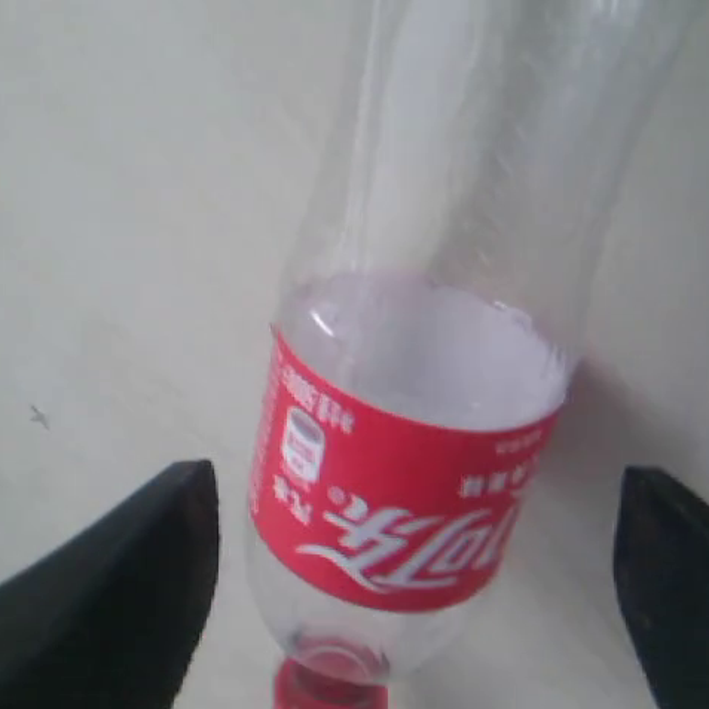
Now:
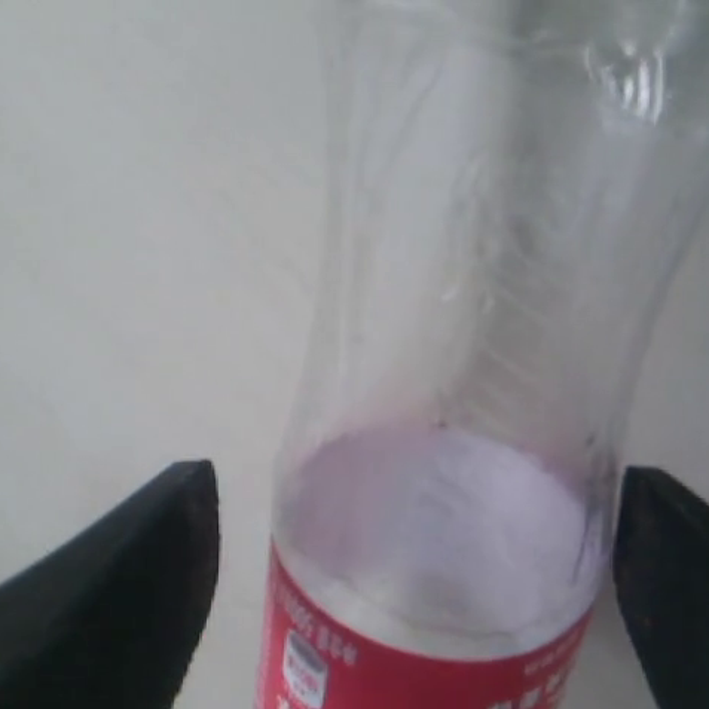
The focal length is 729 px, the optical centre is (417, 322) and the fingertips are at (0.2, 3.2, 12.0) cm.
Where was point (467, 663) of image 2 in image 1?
[448, 431]
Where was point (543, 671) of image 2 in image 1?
[511, 456]
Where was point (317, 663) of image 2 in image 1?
[316, 434]
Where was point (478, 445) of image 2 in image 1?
[468, 300]
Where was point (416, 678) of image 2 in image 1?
[404, 443]
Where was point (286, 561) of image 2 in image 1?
[291, 343]
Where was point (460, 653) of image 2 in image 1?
[443, 421]
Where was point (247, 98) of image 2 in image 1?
out of view
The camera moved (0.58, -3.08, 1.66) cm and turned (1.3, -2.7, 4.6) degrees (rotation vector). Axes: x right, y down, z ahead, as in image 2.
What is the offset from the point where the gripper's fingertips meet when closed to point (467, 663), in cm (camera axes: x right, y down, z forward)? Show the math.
Same point in image 1: (448, 431)
Lens distortion: small
With the camera's turn undone = (448, 431) rotated by (-1.3, 2.7, -4.6) degrees = (492, 444)
Parallax in y = 444 - 663 = -219 px
Pixels from centre = 444 - 322 = 122 px
Depth = (focal length · move down - pixels from centre · move ahead) / parallax = (729 · (-3.08) - 122 · 1.66) / (-219) = (-2245.32 - 202.52) / (-219) = -2447.84 / (-219) = 11.2 cm
Right of the camera = (x - centre x) · depth / focal length = (467 - 417) · 11.2 / 729 = 0.8 cm
Down from the camera = (y - centre y) · depth / focal length = (663 - 322) · 11.2 / 729 = 5.2 cm
Offset = (right, down, depth) - fingertips = (0.8, 5.2, 11.2) - (0.2, 3.2, 12.0) = (0.6, 2.0, -0.8) cm
Would closing now pinch that exact spot? maybe
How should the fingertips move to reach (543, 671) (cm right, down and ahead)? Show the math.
Same point in image 1: (511, 456)
Lens distortion: small
With the camera's turn undone = (511, 456) rotated by (-1.3, 2.7, -4.6) degrees = (558, 465)
Parallax in y = 465 - 671 = -206 px
Pixels from centre = 465 - 322 = 143 px
Depth = (focal length · move down - pixels from centre · move ahead) / parallax = (729 · (-3.08) - 143 · 1.66) / (-206) = (-2245.32 - 237.38) / (-206) = -2482.7 / (-206) = 12.1 cm
Right of the camera = (x - centre x) · depth / focal length = (543 - 417) · 12.1 / 729 = 2.1 cm
Down from the camera = (y - centre y) · depth / focal length = (671 - 322) · 12.1 / 729 = 5.8 cm
Offset = (right, down, depth) - fingertips = (2.1, 5.8, 12.1) - (0.2, 3.2, 12.0) = (1.9, 2.6, 0.1) cm
Would closing now pinch that exact spot? no
